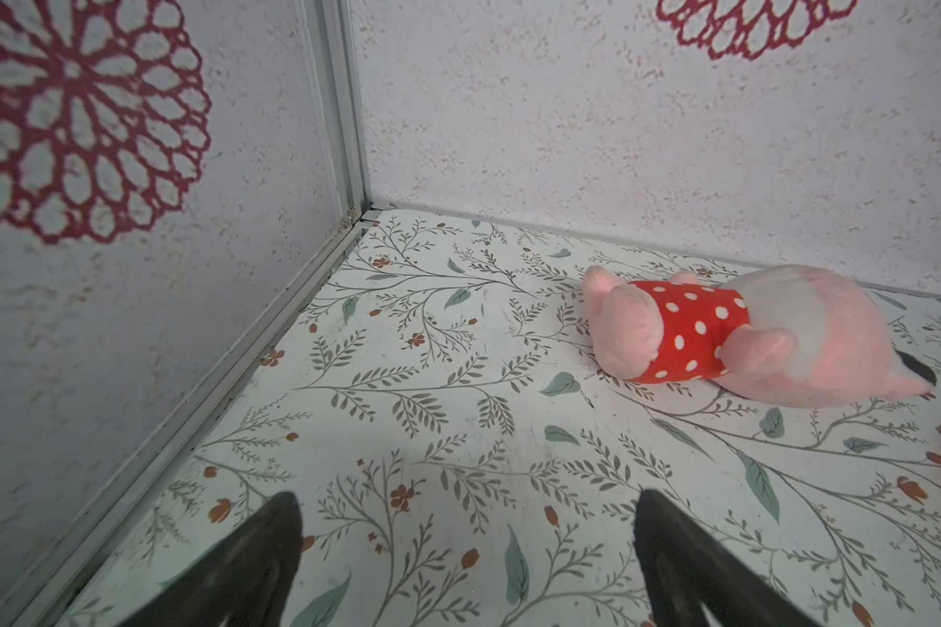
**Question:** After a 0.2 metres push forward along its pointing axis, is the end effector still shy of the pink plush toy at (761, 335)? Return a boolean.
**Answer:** False

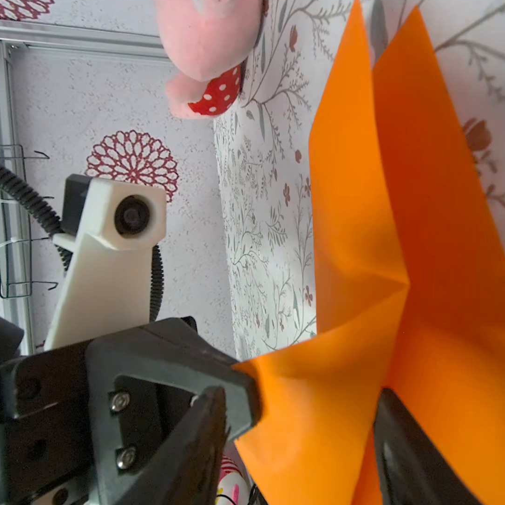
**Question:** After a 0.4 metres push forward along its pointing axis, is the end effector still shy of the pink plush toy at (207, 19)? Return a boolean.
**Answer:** False

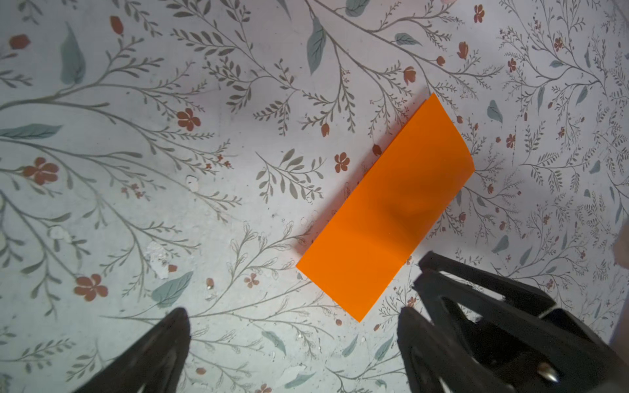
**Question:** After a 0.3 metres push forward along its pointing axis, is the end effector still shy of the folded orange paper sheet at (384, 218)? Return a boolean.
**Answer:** False

